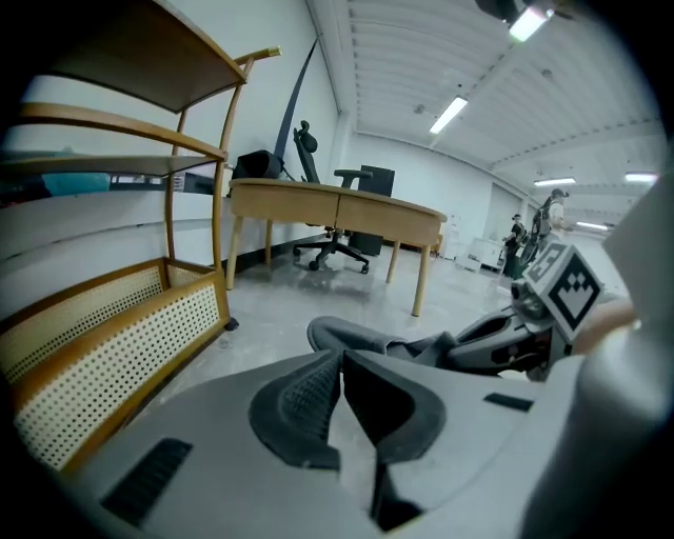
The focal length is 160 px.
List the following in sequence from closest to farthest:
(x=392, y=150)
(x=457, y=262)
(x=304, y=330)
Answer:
(x=304, y=330) → (x=457, y=262) → (x=392, y=150)

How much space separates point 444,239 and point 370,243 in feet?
9.666

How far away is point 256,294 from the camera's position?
0.638 metres

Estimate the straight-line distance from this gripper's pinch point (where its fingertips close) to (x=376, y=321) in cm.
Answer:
52.9

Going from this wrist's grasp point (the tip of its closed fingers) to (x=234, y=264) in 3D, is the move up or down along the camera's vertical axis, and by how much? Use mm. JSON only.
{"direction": "up", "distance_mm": 78}

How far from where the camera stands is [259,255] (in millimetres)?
989

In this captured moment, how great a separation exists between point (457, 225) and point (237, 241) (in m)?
4.679

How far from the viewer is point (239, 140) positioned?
2.496 feet

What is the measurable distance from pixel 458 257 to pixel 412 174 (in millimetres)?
2307

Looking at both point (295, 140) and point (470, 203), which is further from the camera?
point (470, 203)

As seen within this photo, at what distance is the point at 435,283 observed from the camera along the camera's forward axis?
126.5 cm

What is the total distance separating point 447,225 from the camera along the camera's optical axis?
3523 millimetres

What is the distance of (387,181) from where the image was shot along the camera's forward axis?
1.666 metres

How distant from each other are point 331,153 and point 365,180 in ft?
5.292

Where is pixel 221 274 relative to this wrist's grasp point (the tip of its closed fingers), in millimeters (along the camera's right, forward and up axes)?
(-294, 232, 44)

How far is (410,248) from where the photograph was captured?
142.22 inches

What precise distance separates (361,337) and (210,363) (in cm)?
37.0

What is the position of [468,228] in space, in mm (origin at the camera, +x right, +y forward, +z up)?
(3527, 3482, 1122)

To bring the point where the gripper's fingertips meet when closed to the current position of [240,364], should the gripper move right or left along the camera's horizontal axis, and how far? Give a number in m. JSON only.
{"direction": "left", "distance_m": 0.239}

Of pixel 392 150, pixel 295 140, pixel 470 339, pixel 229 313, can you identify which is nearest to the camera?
pixel 470 339

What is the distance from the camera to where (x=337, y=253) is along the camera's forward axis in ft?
5.800

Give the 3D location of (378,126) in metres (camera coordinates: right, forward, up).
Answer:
(1.028, 3.067, 3.584)

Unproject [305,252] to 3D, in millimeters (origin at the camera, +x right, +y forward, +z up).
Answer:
(-313, 1557, 184)

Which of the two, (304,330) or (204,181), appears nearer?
(304,330)

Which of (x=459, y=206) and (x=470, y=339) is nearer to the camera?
(x=470, y=339)

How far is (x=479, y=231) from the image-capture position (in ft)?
11.269

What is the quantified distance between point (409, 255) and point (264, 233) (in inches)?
97.56
